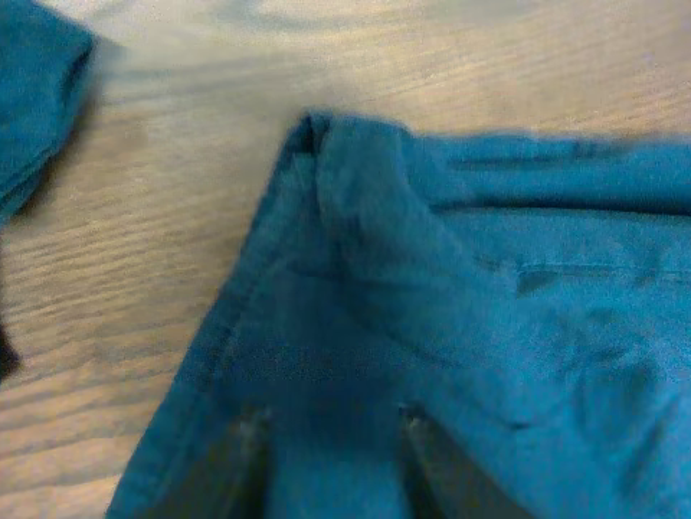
Give me the depth of point (x=442, y=310).
Options: 326 millimeters | 193 millimeters
193 millimeters
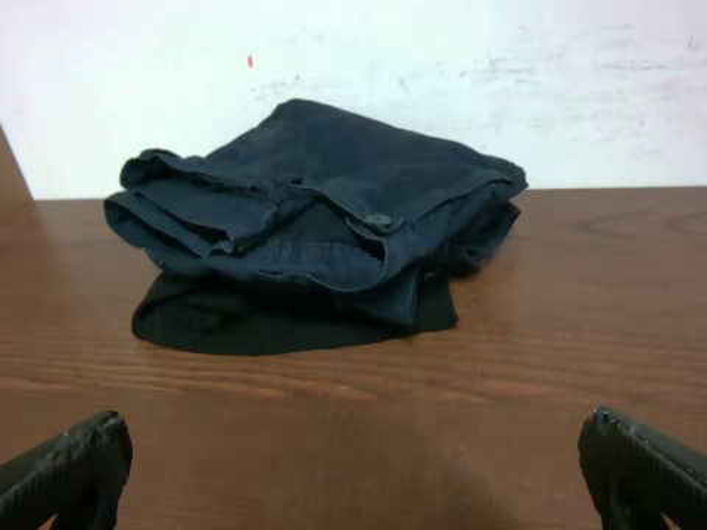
Give me the depth of point (x=134, y=334).
Options: 387 millimeters | 194 millimeters
387 millimeters
